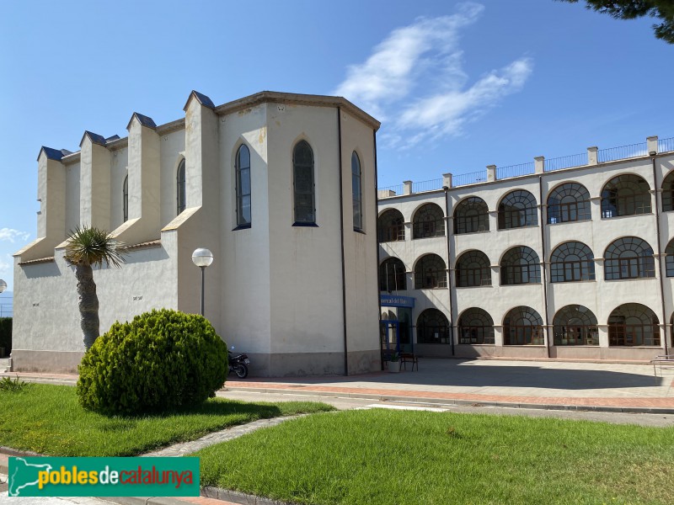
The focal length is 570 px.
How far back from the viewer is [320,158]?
23328mm

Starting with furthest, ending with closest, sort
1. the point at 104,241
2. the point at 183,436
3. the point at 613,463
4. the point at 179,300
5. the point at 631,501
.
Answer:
the point at 179,300 → the point at 104,241 → the point at 183,436 → the point at 613,463 → the point at 631,501

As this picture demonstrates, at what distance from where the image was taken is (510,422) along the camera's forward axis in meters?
9.48

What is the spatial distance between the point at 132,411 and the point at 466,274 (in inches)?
1161

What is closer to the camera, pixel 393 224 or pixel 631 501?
pixel 631 501

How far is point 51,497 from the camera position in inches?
269

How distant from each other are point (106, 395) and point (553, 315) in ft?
94.1

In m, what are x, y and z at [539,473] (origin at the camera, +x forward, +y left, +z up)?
(6.46, -2.29, -2.50)

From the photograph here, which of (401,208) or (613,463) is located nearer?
(613,463)

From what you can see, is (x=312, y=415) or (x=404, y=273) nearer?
(x=312, y=415)

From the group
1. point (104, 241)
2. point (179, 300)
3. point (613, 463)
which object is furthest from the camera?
point (179, 300)

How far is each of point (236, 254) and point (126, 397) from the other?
1313 cm

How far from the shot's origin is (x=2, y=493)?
7.10 m

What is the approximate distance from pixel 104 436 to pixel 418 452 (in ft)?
15.9

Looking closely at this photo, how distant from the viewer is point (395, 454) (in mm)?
7129

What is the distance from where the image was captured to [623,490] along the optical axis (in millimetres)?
5867

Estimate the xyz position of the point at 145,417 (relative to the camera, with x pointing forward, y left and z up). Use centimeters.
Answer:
(1002, 336, -290)

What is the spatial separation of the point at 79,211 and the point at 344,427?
26.2 m

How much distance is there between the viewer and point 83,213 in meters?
28.4

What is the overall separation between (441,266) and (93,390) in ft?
98.5

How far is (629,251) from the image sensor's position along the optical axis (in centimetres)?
3155

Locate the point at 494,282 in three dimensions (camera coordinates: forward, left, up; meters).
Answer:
(35.62, -9.85, -1.86)

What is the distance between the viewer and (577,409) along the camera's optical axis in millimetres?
13773
